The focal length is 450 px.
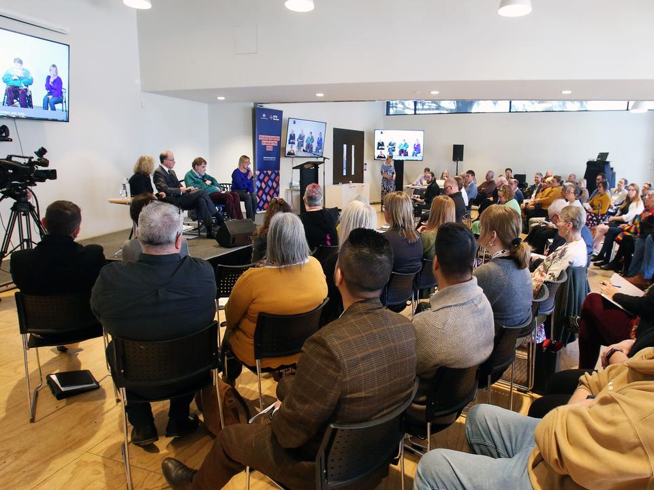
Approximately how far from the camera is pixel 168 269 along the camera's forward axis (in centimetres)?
216

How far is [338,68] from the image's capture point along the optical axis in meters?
7.04

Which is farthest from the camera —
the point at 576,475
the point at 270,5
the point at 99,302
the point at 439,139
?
the point at 439,139

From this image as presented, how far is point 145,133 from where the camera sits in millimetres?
8246

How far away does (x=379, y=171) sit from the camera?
16.0 meters

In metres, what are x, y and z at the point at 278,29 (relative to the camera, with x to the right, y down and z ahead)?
(-0.76, -3.41, 7.21)

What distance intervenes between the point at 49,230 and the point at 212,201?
485 centimetres

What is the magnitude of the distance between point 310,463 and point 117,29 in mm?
8056

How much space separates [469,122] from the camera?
48.9 ft

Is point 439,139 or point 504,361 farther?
point 439,139

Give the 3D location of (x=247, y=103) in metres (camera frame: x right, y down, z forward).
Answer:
(-1.72, -3.11, 10.03)

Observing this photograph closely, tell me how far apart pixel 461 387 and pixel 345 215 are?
80.6 inches

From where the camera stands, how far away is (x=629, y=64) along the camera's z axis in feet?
19.9

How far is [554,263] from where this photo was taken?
3254mm

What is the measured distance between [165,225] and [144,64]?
6.89 m

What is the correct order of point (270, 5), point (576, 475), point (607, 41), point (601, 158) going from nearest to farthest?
point (576, 475) → point (607, 41) → point (270, 5) → point (601, 158)

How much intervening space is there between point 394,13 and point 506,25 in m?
1.65

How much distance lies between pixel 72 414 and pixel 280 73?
19.4 feet

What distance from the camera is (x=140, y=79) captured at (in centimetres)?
805

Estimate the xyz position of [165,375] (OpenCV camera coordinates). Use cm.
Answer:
(-73, 59, 211)

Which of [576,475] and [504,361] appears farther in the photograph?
[504,361]

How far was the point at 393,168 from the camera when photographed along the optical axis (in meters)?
15.1

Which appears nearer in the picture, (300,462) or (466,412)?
(300,462)
